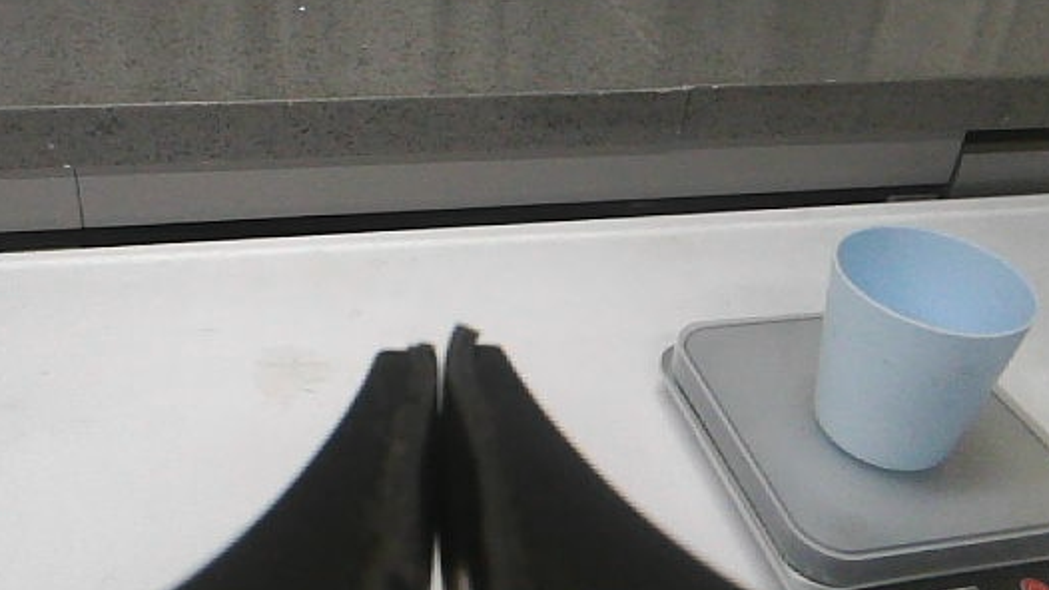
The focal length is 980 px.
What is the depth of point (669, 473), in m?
0.459
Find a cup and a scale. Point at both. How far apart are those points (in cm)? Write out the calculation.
Cup: at (886, 399), depth: about 39.6 cm
Scale: at (940, 569), depth: about 38.7 cm
Gap across the image: about 6.7 cm
Depth gap = 39.6 - 38.7 = 0.9 cm
Straight-line distance = sqrt(gap across the image^2 + depth gap^2) = sqrt(6.7^2 + 0.9^2) = 6.8 cm
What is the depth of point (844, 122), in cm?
64.3
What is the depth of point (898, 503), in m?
0.400
